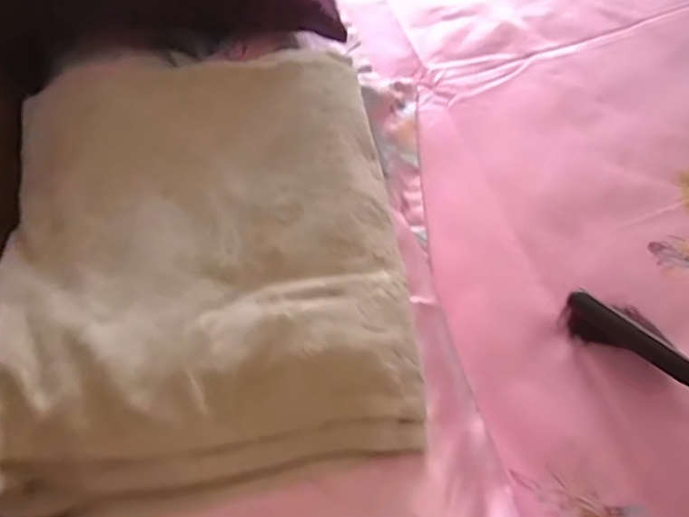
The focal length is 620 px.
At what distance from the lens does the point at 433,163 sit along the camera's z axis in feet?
2.72

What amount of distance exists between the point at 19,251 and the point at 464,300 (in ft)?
1.49

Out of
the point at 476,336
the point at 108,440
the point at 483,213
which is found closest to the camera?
the point at 108,440

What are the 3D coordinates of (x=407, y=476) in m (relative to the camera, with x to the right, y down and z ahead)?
(0.060, 0.196, 0.570)

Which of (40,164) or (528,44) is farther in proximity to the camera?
(528,44)

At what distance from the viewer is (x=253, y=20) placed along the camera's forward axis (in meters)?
0.84

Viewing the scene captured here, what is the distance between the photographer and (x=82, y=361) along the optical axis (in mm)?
572

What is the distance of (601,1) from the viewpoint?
2.960 ft

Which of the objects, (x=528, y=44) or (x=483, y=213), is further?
(x=528, y=44)

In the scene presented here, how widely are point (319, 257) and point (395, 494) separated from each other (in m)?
0.24

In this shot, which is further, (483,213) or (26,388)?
(483,213)

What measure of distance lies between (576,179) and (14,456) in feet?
2.14

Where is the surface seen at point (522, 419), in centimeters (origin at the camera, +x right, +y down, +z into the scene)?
(19.5, 17.5, 66.0)

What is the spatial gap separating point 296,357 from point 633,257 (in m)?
0.42

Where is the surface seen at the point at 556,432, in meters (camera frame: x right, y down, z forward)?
(0.229, 0.188, 0.648)

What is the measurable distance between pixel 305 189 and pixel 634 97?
491 millimetres

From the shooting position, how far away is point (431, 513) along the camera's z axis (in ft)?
1.81

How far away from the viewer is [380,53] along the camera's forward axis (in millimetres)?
935

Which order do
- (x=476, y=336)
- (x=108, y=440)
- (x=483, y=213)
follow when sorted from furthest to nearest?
(x=483, y=213) > (x=476, y=336) > (x=108, y=440)

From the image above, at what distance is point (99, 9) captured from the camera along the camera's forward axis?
81.4 centimetres

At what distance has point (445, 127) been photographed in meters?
0.85

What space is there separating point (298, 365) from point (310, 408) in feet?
0.13

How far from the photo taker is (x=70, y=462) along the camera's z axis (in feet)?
1.81
